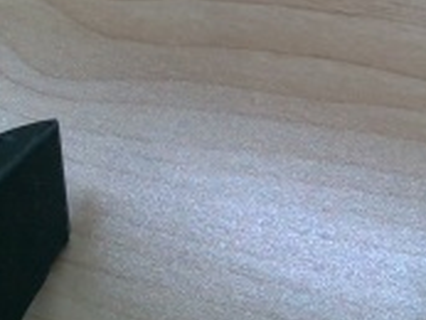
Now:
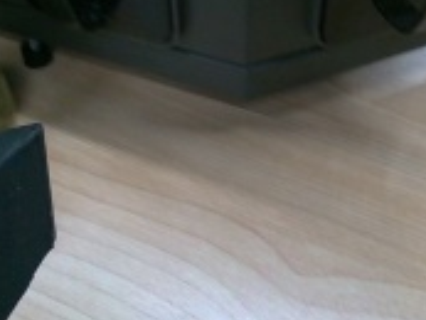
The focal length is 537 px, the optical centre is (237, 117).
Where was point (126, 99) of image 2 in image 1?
out of view
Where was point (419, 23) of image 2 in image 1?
out of view
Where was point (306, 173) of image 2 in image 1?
out of view
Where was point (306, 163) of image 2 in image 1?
out of view
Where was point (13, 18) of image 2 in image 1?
out of view
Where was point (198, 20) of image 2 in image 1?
out of view
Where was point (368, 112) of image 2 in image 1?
out of view
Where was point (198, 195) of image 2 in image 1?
out of view
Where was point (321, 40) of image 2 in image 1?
out of view
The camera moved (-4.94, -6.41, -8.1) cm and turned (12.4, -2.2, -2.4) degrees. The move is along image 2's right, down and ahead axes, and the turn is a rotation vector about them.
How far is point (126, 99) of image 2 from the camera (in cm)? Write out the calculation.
Match in image 1: out of view, so can't triangulate
Depth by eye ≈ 27.6 cm
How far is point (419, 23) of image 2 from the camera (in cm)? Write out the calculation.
Match in image 1: out of view, so can't triangulate
Depth by eye ≈ 21.3 cm
